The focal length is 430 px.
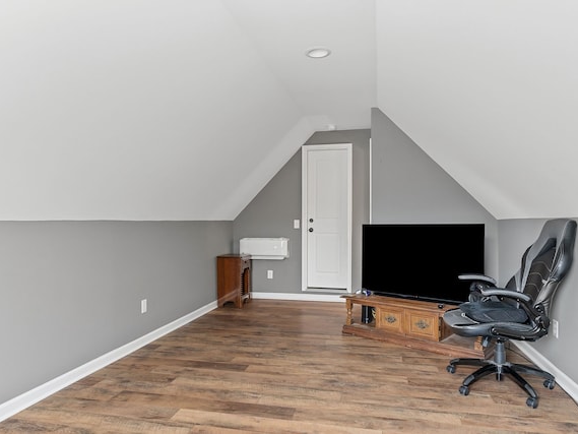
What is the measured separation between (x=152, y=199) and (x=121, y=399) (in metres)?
1.66

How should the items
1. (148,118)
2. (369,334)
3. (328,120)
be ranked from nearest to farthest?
(148,118), (369,334), (328,120)

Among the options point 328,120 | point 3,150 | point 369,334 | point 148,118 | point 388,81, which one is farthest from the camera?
point 328,120

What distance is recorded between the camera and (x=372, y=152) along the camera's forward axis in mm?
4491

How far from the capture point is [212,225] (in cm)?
540

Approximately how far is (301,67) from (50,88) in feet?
6.51

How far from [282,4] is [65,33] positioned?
3.88 feet

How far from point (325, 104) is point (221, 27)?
204 centimetres

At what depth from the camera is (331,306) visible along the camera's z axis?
549 centimetres

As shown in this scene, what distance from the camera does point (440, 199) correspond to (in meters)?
4.33

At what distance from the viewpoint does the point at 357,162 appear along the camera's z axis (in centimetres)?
569

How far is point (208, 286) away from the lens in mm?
5208

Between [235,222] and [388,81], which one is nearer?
[388,81]

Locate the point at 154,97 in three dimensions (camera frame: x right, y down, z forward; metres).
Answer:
(-0.82, -0.74, 2.66)

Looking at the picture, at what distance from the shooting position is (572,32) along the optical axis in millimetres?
1468

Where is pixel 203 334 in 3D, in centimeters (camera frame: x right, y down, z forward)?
(-82, 113, 413)

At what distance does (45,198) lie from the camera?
8.59ft

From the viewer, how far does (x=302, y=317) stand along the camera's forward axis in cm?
489

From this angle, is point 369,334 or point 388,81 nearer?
point 388,81

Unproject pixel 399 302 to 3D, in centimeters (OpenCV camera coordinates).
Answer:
(102, 78, 397)

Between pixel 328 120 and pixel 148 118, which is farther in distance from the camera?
pixel 328 120

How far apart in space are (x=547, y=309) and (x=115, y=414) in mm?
2737

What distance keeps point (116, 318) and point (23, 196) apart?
4.47 feet
